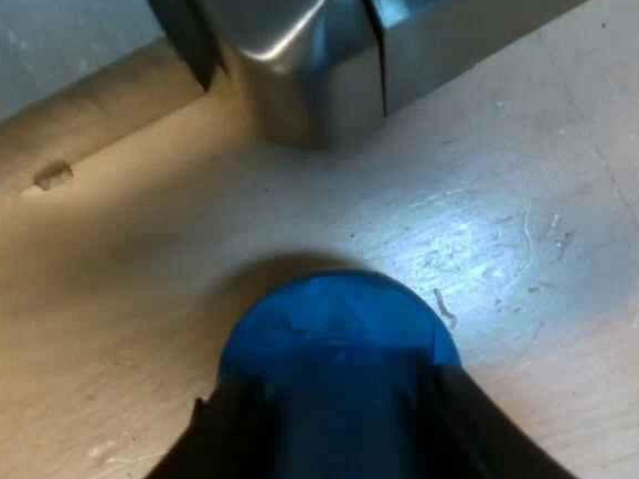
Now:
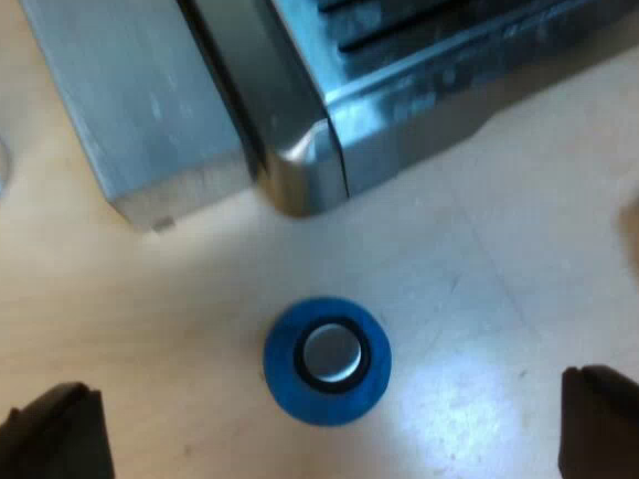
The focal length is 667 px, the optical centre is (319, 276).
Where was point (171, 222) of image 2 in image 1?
[65, 169]
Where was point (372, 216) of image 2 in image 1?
[421, 136]
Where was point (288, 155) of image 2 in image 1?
[266, 54]
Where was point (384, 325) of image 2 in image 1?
[447, 323]
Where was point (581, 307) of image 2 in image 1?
out of view
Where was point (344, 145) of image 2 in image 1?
[389, 23]
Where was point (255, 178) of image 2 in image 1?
[208, 83]
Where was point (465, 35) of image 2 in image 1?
out of view
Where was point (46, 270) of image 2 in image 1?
out of view
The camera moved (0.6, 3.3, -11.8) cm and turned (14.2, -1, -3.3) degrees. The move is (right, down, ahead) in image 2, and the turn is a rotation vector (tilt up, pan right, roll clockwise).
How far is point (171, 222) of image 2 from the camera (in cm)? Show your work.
Match in image 1: (65, 169)
Lens distortion: small
Corrected for the turn = (65, 169) rotated by (-14.2, 1, 3.3) degrees = (83, 322)
Shift in y = 322 - 222 = 100 px
Pixels from centre = 322 - 276 = 46 px
Depth = (focal length * move down - pixels from centre * move ahead) / shift = (667 * 3.3 - 46 * (-11.8)) / 100 = (2201.1 - (-542.8)) / 100 = 2743.9 / 100 = 27.4 cm
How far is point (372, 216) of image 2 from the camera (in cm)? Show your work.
Match in image 1: (421, 136)
Lens distortion: small
Corrected for the turn = (421, 136) rotated by (-14.2, 1, 3.3) degrees = (434, 309)
Shift in y = 309 - 216 = 93 px
Pixels from centre = 309 - 276 = 33 px
Depth = (focal length * move down - pixels from centre * move ahead) / shift = (667 * 3.3 - 33 * (-11.8)) / 93 = (2201.1 - (-389.4)) / 93 = 2590.5 / 93 = 27.9 cm
